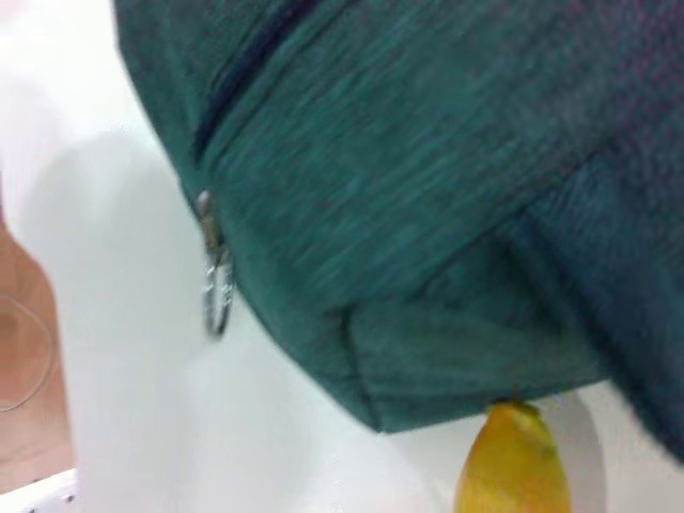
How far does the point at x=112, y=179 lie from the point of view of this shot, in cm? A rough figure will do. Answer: It's about 34 centimeters away.
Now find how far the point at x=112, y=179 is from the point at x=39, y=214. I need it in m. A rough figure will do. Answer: I get 0.04 meters.
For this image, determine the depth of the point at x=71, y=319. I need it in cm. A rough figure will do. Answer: Roughly 32 centimeters from the viewpoint.
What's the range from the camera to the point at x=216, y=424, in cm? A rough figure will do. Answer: I'd say 29 centimeters.
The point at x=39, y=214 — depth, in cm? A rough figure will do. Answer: 35 centimeters, roughly.
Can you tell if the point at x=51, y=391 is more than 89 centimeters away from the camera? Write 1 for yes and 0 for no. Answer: 1
